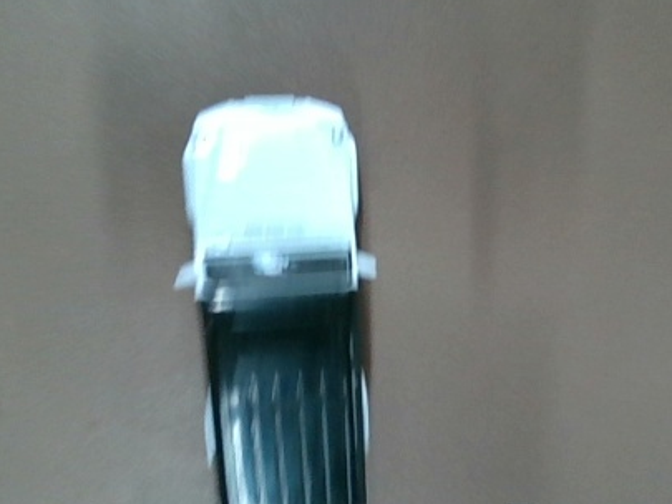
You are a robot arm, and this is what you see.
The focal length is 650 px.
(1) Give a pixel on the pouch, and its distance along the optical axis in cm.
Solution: The camera can't see the pouch from here.
(2) Estimate the camera's range to the surface at (32,496). Report lengths in cm. Reply in plain English.
Solution: The surface at (32,496) has a depth from the camera of 21.3 centimetres.
(3) The surface at (148,184) is how far from the camera (cm)? Reply in plain English.
Solution: The camera's distance to the surface at (148,184) comes out to 20.2 centimetres.
(4) Can the camera see the jeep toy right now? Answer yes or no.
Solution: Yes
